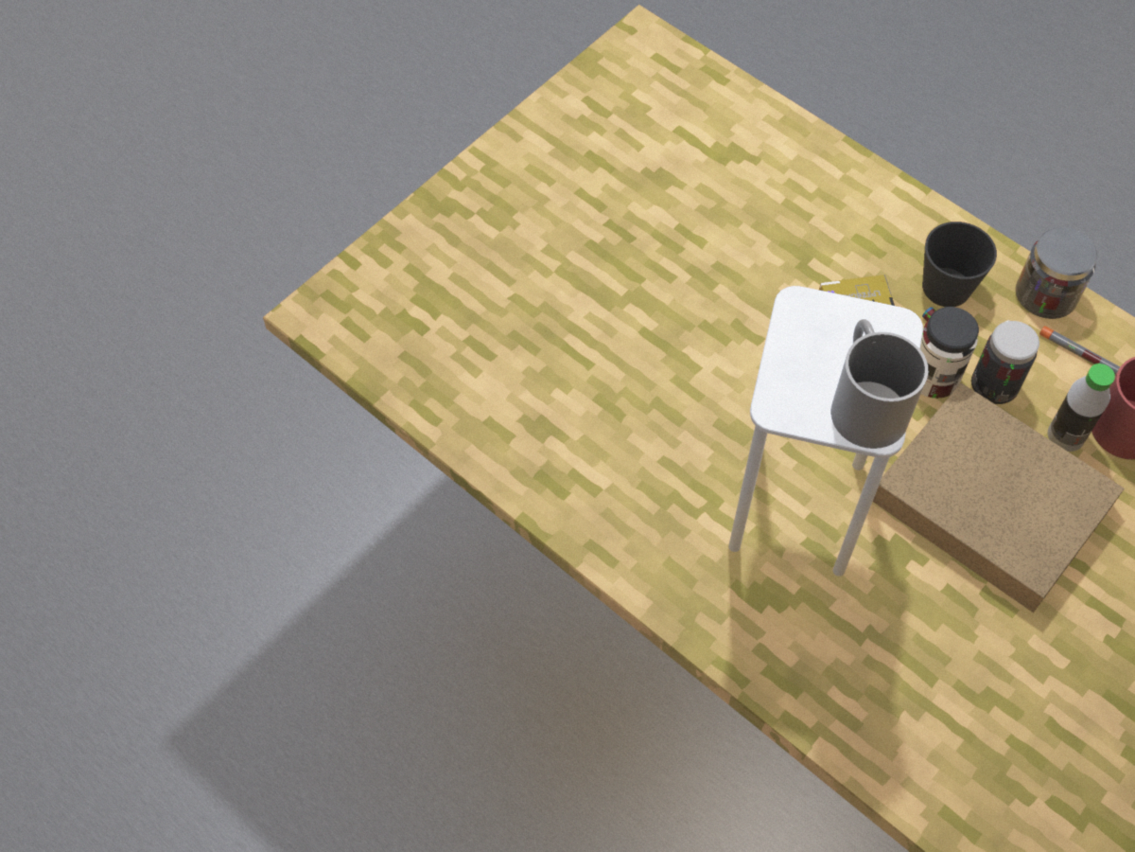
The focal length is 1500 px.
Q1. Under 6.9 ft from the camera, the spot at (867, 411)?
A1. Yes.

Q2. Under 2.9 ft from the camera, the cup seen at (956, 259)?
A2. No.

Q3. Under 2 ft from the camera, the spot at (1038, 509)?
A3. No.

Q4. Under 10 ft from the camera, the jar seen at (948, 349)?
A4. Yes.

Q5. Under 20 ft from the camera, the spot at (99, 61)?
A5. Yes.

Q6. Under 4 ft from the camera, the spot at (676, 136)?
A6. No.

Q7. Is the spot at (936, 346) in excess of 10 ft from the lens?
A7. No.

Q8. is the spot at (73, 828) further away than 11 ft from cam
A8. No.

